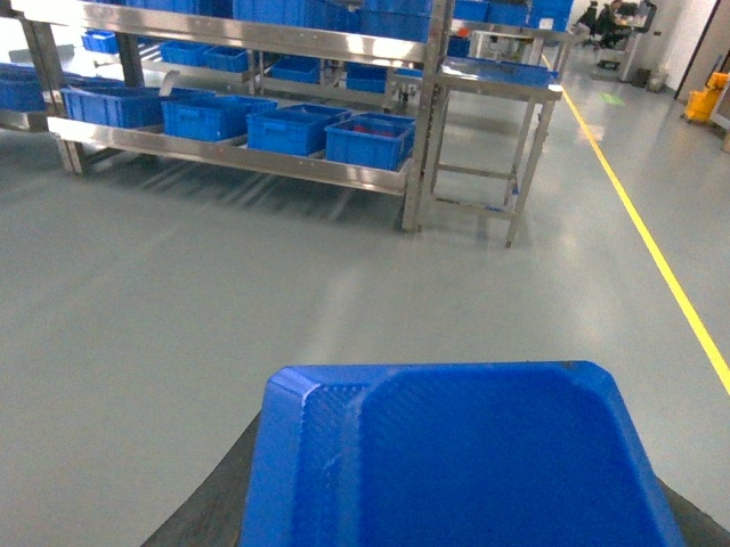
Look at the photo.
How far into the scene is the bottom shelf located at (228, 154), counting from the camera?
a. 15 ft
b. 7 ft
c. 3 ft
-> b
Estimate how far from the lens point (40, 43) is.
a. 4 ft
b. 13 ft
c. 7 ft
-> c
What distance is point (294, 138) from the camera at?
a. 5 ft
b. 7 ft
-> b
Point (545, 89) — depth?
a. 3 ft
b. 4 ft
c. 6 ft
d. 10 ft
-> c
